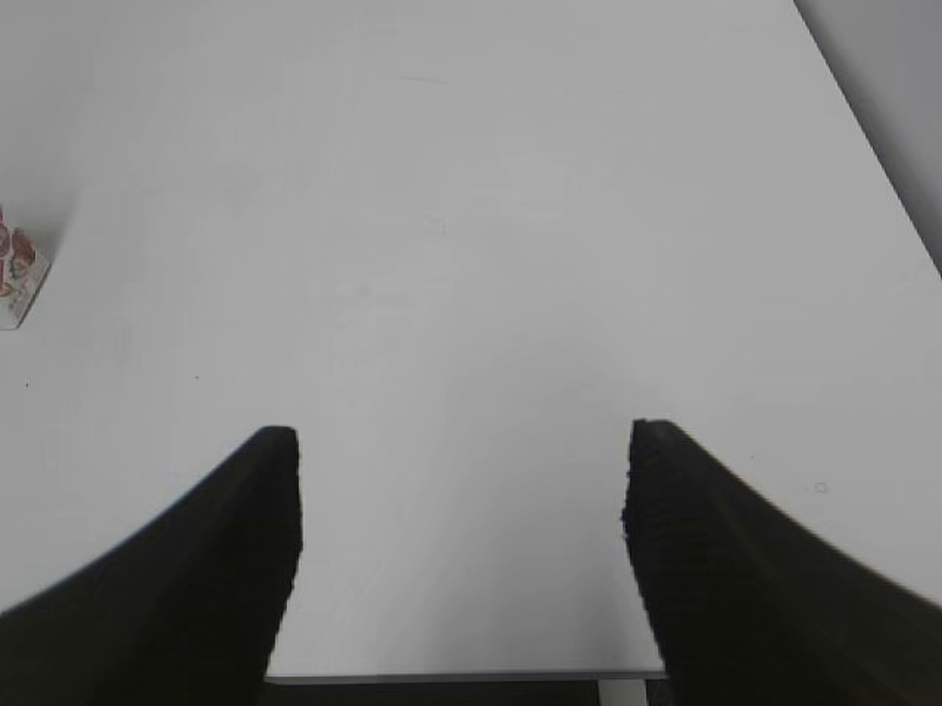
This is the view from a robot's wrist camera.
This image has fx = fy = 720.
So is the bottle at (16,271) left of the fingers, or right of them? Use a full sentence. In the photo, the bottle at (16,271) is found to the left of the gripper.
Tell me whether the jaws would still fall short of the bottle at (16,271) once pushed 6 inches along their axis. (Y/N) Y
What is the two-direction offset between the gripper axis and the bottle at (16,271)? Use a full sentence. To line the gripper up with the bottle at (16,271) in its own frame, it should move 10.1 inches to the left and 2.9 inches down.
